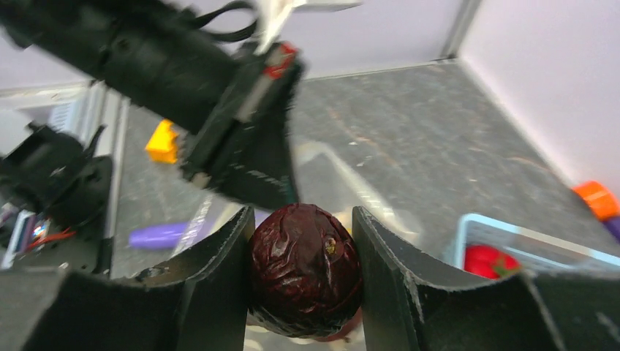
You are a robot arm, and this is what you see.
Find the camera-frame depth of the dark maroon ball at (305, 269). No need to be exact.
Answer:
That's 11 cm.
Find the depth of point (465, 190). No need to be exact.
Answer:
That's 50 cm.
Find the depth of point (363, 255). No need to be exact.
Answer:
That's 11 cm.
